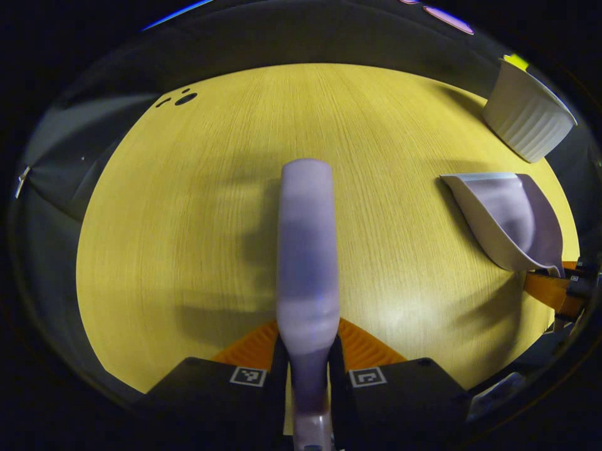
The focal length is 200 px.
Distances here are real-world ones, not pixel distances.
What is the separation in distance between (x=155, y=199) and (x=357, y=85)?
0.42m

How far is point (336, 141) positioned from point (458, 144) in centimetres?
21.2

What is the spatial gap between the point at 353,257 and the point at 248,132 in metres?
0.24

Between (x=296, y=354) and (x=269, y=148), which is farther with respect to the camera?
(x=269, y=148)

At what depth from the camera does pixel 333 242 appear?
124mm

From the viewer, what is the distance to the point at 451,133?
234 mm

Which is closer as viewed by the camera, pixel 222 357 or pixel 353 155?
pixel 222 357

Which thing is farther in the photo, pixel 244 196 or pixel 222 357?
pixel 244 196

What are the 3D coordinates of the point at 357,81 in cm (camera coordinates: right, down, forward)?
(11.2, -33.8, 29.7)

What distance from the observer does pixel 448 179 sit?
19.2 cm

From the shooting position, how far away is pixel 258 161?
0.23 meters

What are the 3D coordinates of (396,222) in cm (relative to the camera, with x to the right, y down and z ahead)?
(9.7, -0.4, 18.8)

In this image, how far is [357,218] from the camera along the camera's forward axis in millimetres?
192

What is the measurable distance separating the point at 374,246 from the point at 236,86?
447 mm

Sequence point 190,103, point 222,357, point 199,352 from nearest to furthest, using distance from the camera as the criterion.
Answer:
point 222,357 → point 199,352 → point 190,103

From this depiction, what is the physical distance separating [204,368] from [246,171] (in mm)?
222

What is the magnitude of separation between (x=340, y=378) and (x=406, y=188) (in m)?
0.21

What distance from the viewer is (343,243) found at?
183mm

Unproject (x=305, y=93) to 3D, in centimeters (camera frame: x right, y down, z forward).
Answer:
(0.5, -26.3, 28.1)

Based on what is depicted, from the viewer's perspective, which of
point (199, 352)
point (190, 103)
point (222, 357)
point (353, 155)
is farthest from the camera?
point (190, 103)

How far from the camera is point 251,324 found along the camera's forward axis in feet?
0.53

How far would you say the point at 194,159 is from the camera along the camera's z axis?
244mm

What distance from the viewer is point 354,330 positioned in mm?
110
